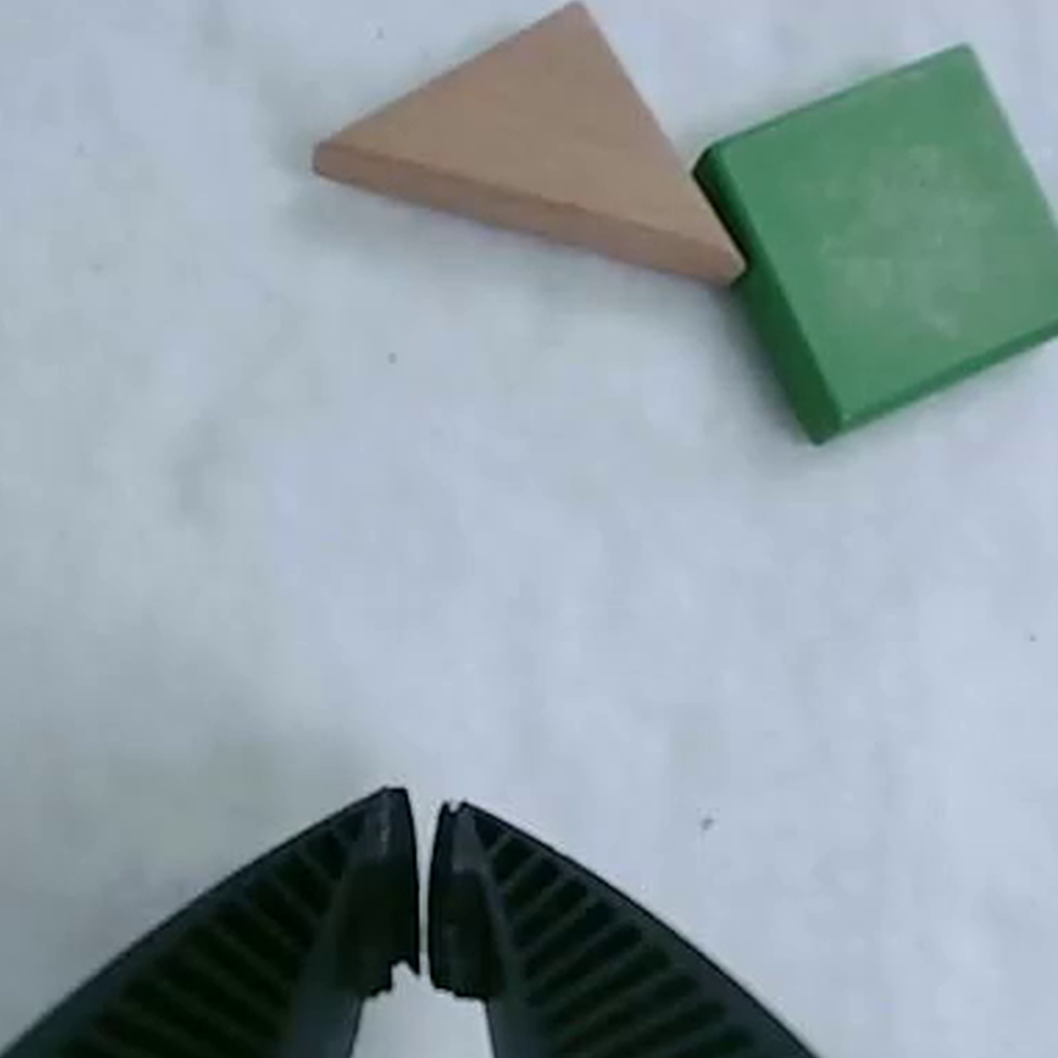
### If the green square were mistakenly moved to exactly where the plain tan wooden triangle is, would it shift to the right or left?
Left

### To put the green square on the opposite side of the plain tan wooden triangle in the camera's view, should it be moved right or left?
Left

